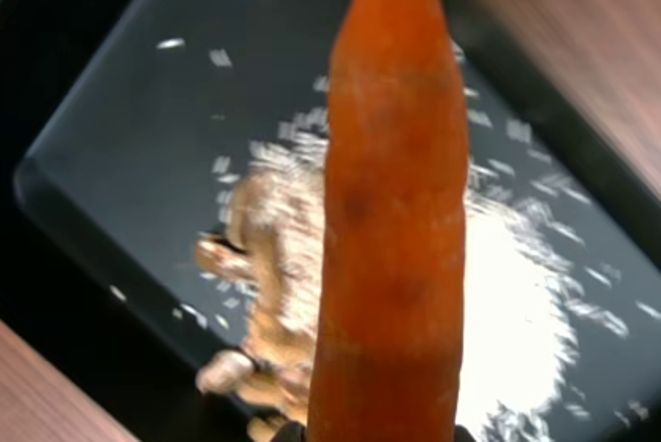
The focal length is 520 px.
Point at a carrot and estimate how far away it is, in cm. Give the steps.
Position in the image: (392, 295)
Endpoints: (324, 262), (462, 271)
Size in pixels = √((462 - 324)² + (271 - 262)²) = 138 px
True size ≈ 2.0 cm
Distance from the camera = focal length · true size / size in pixels = 520 · 2.0 / 138 = 7.5 cm
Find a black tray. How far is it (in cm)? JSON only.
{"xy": [51, 21], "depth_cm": 17.7}
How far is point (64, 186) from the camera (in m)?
0.21
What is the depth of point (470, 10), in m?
0.17
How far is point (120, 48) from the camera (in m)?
0.19
